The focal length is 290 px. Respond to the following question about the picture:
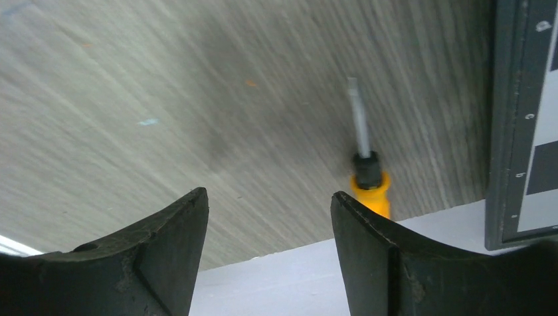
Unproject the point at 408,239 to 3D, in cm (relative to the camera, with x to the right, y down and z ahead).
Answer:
(3.7, 2.3, 8.3)

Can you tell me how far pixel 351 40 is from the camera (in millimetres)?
107

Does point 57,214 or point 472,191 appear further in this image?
point 57,214

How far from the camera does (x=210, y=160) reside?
15.3cm

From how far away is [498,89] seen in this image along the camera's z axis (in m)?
0.097

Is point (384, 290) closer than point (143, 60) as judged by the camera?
Yes

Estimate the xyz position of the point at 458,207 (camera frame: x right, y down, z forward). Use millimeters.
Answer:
(111, 31, 179)

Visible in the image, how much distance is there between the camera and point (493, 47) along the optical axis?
8.8cm

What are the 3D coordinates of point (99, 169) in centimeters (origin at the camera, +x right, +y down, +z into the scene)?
(-10.1, 0.7, 15.9)

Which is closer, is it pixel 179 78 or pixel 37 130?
pixel 179 78

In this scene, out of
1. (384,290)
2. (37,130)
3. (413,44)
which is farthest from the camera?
(37,130)

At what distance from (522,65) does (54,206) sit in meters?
0.254

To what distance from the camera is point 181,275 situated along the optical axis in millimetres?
107

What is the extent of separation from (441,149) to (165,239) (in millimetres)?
133

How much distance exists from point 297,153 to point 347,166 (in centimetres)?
2.9

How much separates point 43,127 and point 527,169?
22.5 centimetres

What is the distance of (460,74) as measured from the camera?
0.380 ft

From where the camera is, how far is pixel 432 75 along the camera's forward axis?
4.58 inches

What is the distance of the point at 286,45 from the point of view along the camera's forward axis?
0.109 meters

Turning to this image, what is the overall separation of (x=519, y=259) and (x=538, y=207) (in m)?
0.141

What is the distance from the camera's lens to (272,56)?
0.367ft

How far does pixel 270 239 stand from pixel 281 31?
15.0 cm

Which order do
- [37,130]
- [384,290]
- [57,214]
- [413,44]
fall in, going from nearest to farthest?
1. [384,290]
2. [413,44]
3. [37,130]
4. [57,214]
